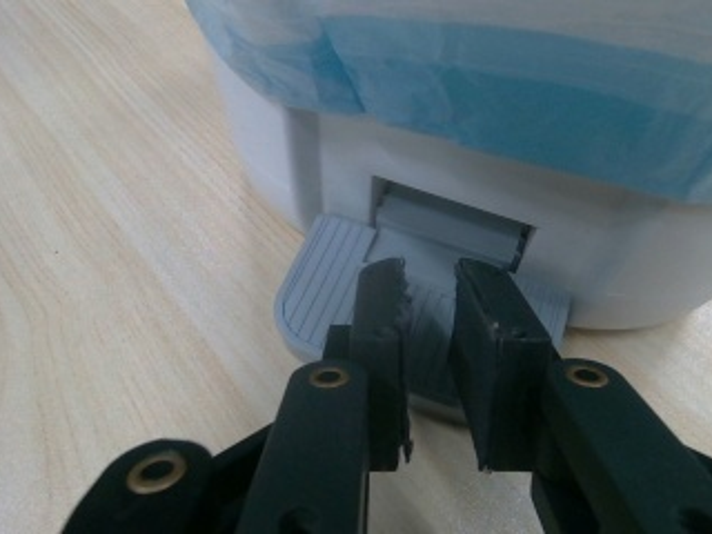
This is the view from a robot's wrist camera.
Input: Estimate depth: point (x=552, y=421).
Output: Point (x=552, y=421) lies at roughly 6.4 cm from the camera.
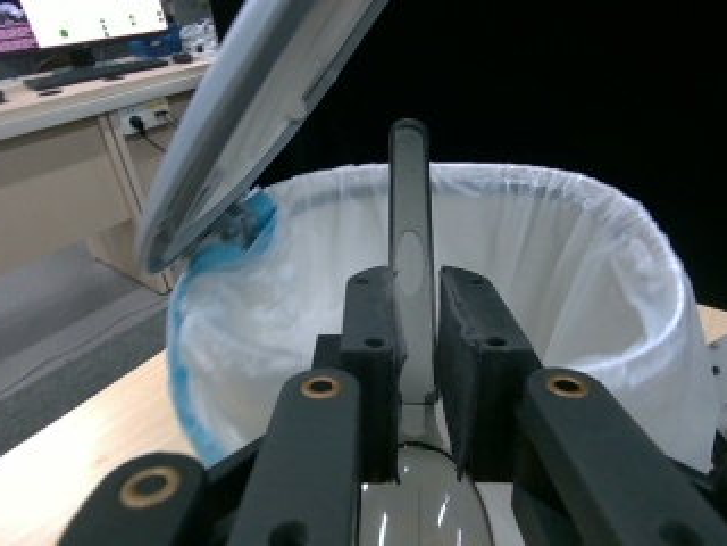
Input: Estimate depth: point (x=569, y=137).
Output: Point (x=569, y=137) lies at roughly 123.1 cm from the camera.
